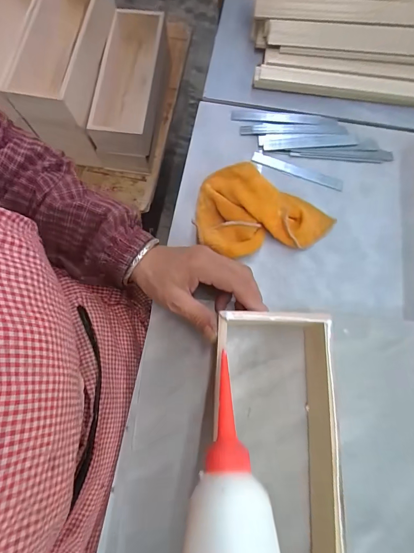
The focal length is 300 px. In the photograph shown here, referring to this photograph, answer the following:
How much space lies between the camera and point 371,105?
0.387 m

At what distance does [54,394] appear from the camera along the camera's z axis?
16.2cm

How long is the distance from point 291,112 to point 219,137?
0.324 ft

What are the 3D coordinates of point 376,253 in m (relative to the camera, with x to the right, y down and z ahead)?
(0.198, -0.027, 0.353)

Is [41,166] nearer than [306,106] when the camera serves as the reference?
Yes

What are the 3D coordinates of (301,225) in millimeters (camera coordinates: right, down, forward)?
(109, -59, 348)

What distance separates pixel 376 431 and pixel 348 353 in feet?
0.252

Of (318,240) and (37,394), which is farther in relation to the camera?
(318,240)

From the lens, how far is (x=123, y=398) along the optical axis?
32.5 centimetres

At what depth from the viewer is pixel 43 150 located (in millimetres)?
276

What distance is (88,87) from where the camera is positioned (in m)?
0.629

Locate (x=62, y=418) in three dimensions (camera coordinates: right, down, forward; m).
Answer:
(-0.080, 0.078, 0.168)

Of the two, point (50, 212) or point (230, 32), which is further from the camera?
point (230, 32)

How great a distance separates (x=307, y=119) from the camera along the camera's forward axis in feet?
1.273

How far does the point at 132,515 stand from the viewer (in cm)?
29.1

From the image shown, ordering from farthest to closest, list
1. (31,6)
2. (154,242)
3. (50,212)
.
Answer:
(31,6), (154,242), (50,212)

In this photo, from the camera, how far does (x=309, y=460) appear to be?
0.289 m

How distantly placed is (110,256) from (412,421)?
0.337 metres

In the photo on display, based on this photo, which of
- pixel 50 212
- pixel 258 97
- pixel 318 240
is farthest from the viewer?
pixel 258 97

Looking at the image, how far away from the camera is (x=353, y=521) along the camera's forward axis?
287 millimetres

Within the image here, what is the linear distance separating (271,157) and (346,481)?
0.359 m

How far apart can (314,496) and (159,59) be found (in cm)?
77.5

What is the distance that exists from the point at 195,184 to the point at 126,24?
0.478 meters
